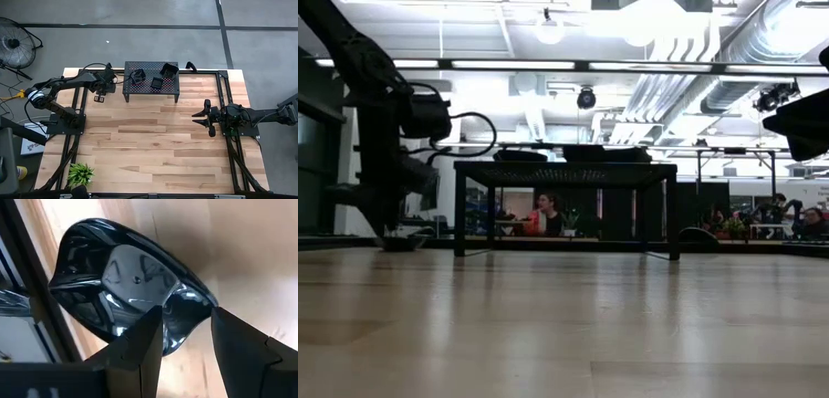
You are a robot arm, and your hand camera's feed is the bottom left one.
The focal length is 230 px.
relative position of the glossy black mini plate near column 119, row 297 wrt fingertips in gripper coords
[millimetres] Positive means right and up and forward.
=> [-38, 2, 20]
